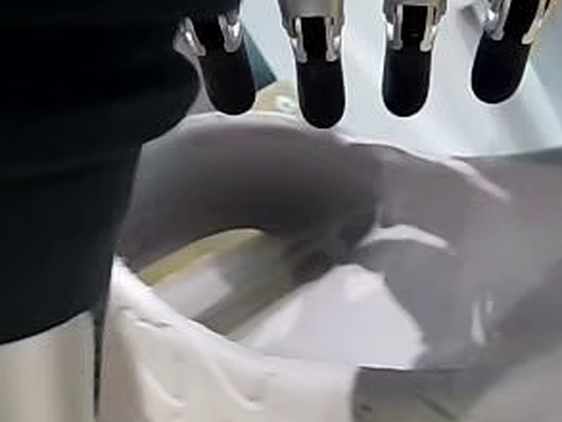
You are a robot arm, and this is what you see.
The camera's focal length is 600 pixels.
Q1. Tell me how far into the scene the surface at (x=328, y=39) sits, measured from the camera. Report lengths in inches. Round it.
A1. 6 in

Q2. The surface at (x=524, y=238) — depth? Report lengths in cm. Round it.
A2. 16 cm

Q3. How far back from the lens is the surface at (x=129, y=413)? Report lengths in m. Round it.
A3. 0.16 m

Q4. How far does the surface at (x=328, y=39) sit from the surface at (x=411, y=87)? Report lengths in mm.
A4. 27 mm

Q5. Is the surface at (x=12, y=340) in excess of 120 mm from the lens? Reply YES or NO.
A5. NO

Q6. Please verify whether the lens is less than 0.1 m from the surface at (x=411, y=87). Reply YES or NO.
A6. NO

